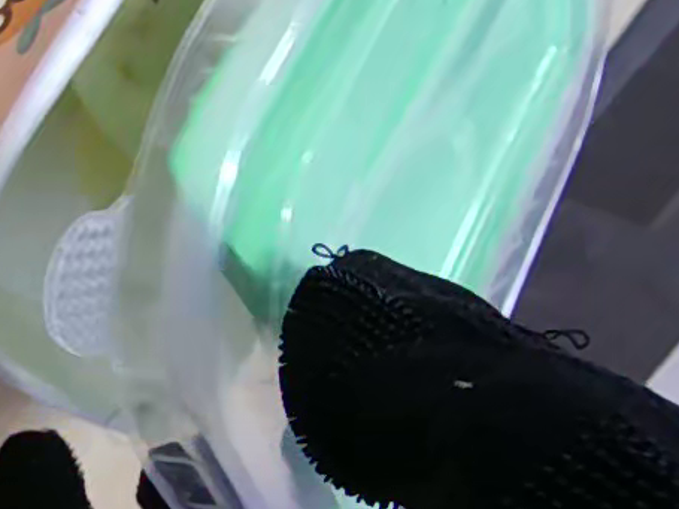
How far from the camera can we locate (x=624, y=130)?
48.3 centimetres

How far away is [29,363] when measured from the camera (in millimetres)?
133

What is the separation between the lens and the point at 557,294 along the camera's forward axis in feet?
1.50

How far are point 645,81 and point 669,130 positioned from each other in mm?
32

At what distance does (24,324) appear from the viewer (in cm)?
13.0

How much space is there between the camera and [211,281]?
11.4 cm

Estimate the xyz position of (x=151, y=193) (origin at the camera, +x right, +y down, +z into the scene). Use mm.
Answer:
(-25, -9, 111)

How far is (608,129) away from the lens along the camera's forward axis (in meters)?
0.49

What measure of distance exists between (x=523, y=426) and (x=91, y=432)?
0.706 feet

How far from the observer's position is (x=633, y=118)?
484mm

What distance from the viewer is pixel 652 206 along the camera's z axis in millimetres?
462

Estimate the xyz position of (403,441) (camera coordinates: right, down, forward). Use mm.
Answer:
(5, 17, 77)

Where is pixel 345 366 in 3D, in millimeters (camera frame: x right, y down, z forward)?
(0, 11, 84)

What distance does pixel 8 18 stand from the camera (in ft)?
0.40
